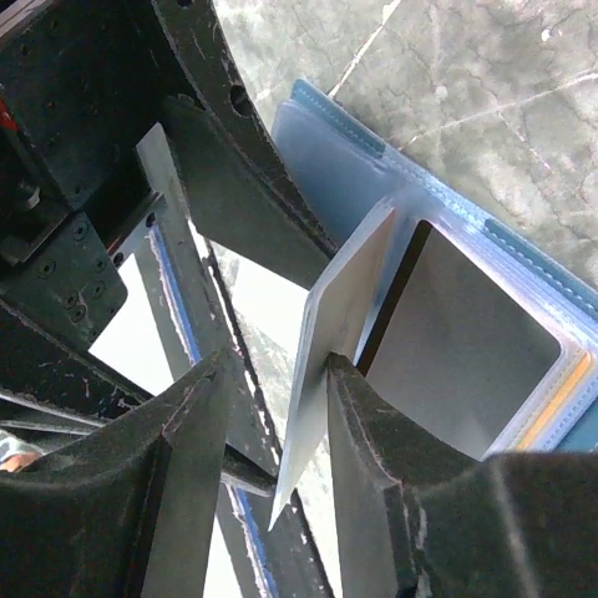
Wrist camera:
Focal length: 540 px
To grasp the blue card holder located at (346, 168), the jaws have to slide right.
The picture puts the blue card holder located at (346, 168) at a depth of 185 millimeters.
